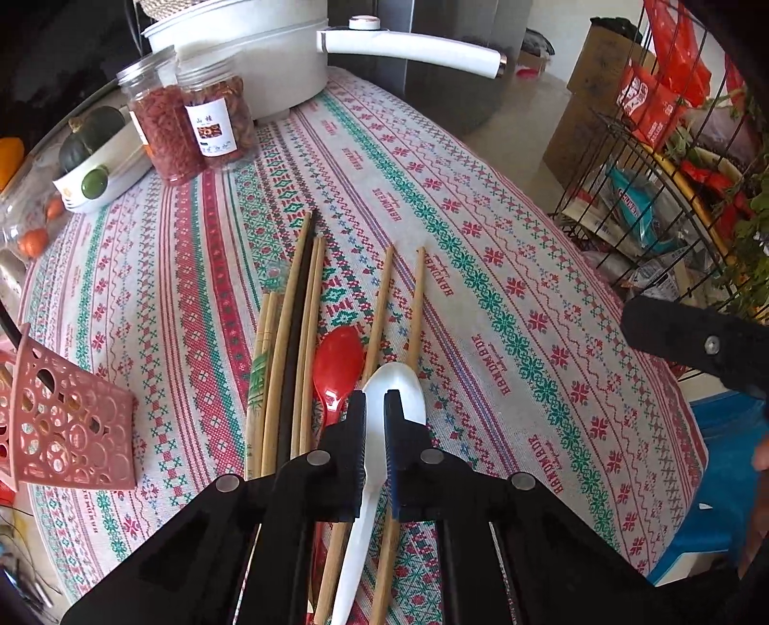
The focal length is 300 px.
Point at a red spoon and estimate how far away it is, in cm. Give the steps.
Location: (337, 365)
Endpoints: (313, 374), (357, 382)
Span in the image = √((357 - 313)² + (382 - 374)²) = 45 px
Actual span ≈ 2.4 cm
Distance from the camera = focal length · actual span / span in the image = 300 · 2.4 / 45 = 16.0 cm
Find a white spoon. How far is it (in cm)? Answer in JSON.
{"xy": [390, 376], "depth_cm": 14.0}
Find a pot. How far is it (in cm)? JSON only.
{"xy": [276, 79], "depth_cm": 22.5}
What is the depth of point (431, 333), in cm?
17.6
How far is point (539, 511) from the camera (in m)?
0.051
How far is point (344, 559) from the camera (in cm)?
11.3
